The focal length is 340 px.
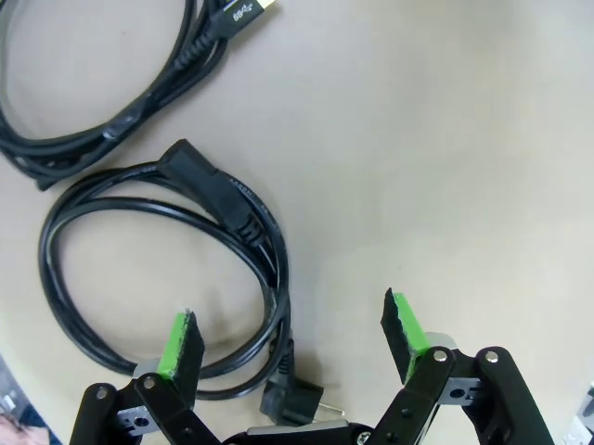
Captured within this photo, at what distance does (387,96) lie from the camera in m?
0.15

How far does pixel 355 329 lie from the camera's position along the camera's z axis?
0.646 ft

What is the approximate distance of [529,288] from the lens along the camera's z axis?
195mm

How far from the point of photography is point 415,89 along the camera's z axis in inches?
6.06

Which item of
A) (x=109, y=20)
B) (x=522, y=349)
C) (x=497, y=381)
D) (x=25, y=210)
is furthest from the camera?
(x=522, y=349)

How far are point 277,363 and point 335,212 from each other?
0.09 meters

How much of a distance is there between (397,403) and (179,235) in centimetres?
13.9

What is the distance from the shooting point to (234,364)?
180 mm

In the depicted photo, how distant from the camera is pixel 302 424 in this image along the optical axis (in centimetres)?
18.6

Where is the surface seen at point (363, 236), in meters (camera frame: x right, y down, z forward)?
(0.035, 0.005, 0.178)

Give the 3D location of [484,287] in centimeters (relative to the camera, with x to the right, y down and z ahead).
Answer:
(12.0, 3.9, 19.2)

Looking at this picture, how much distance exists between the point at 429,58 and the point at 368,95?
4.0cm

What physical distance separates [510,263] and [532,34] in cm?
14.6

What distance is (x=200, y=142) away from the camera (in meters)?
0.16

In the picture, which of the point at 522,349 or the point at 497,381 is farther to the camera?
the point at 522,349

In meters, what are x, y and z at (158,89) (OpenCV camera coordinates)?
(-0.063, -0.062, 0.134)

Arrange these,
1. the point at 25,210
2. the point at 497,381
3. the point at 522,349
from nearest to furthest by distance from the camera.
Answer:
1. the point at 497,381
2. the point at 25,210
3. the point at 522,349

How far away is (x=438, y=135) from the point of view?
6.36 inches

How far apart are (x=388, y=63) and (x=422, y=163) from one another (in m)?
0.06

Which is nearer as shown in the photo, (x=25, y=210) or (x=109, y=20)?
(x=109, y=20)

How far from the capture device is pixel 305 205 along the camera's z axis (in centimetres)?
17.1

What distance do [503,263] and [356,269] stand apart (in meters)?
0.10

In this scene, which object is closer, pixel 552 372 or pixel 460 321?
pixel 460 321
